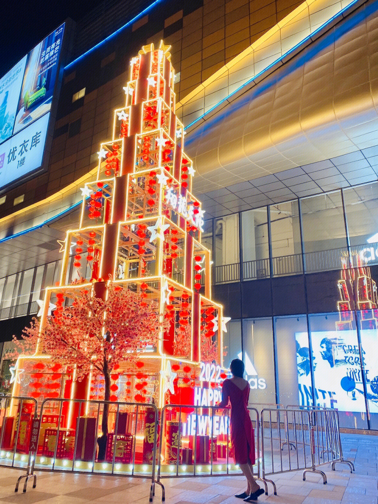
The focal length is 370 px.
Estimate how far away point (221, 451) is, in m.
8.258
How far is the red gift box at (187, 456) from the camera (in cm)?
723.0
